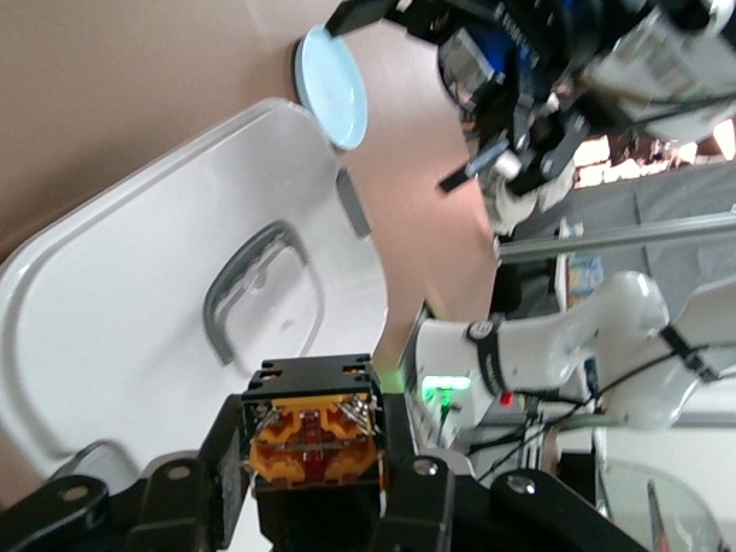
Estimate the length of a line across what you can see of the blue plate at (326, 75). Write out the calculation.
Real span ≈ 18.3 cm
Edges: (311, 31), (350, 148)
Span in pixels = √((350 − 311)² + (148 − 31)²) = 123 px
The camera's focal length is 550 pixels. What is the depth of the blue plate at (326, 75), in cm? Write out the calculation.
Distance = focal length × real span ÷ span in pixels = 550 × 18.3 ÷ 123 = 81.8 cm
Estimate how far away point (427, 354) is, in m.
0.945
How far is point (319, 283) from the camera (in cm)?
43.7
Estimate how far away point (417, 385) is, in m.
0.954
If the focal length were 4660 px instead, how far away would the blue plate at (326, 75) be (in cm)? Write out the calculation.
Distance = focal length × real span ÷ span in pixels = 4660 × 18.3 ÷ 123 = 693.3 cm
